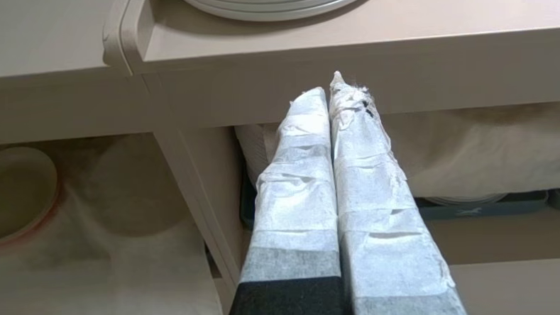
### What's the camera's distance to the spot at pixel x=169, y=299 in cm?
77.4 cm

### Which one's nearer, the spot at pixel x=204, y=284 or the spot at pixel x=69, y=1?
The spot at pixel x=69, y=1

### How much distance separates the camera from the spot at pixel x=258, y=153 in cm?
67.2 cm

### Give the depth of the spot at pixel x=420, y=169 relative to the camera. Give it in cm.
66.4 cm

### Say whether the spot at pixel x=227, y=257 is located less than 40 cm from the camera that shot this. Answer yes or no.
No

